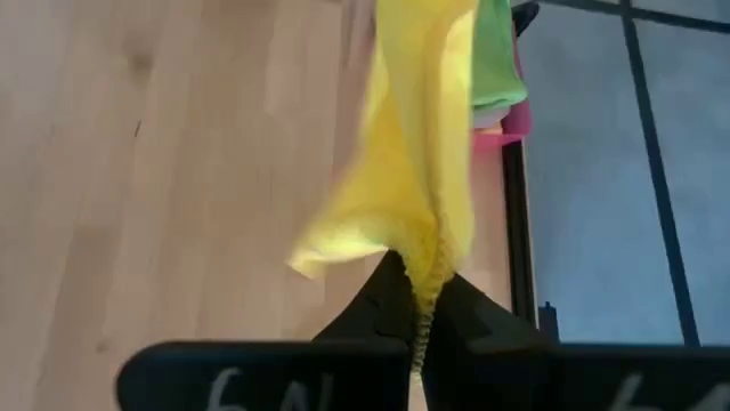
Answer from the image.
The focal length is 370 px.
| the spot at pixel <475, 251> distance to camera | 48.8 cm |
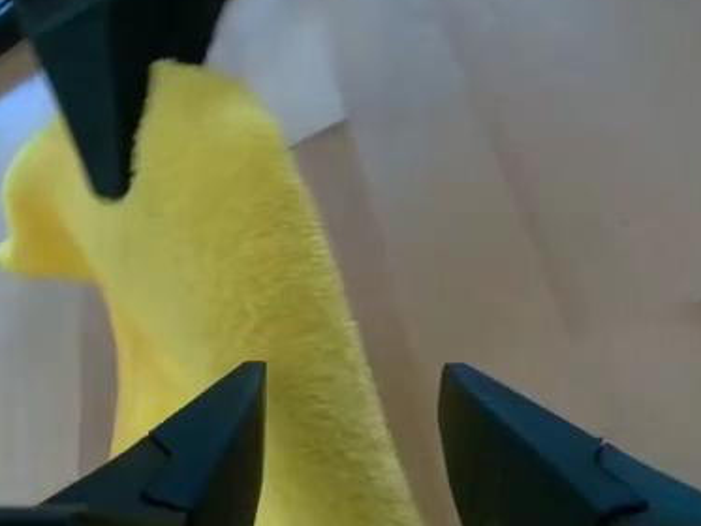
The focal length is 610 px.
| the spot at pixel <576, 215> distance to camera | 19.8 cm |
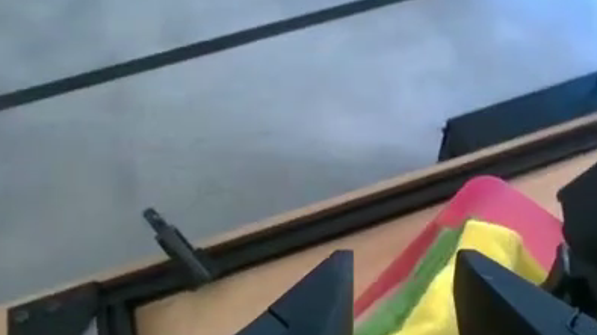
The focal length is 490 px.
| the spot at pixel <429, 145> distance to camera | 146.6 cm |
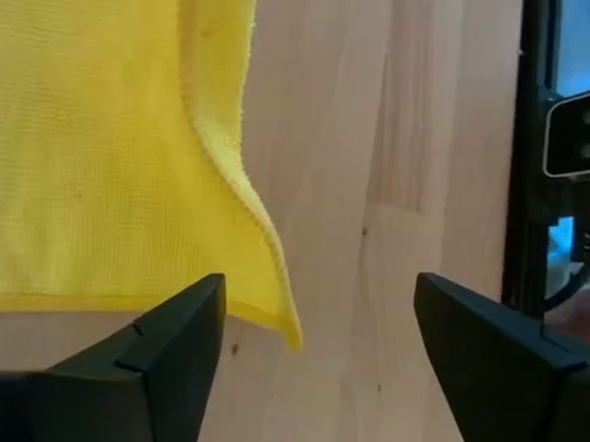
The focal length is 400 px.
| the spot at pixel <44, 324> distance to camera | 12.8 cm |
